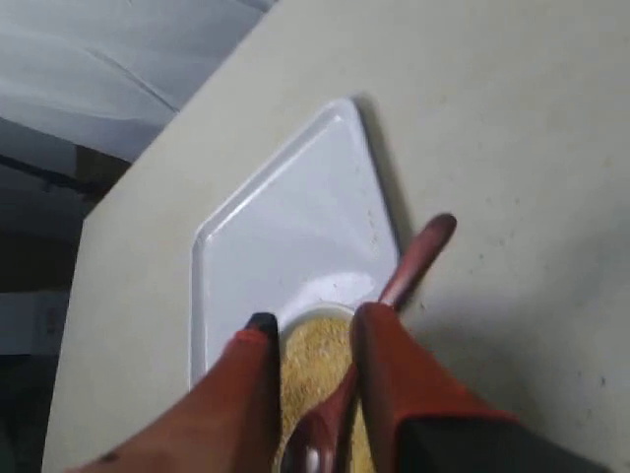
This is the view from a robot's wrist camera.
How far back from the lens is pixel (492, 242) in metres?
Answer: 0.26 meters.
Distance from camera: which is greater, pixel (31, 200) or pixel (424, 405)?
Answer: Pixel (31, 200).
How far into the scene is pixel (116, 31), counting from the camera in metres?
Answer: 0.74 meters.
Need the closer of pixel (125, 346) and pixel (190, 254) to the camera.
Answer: Pixel (190, 254).
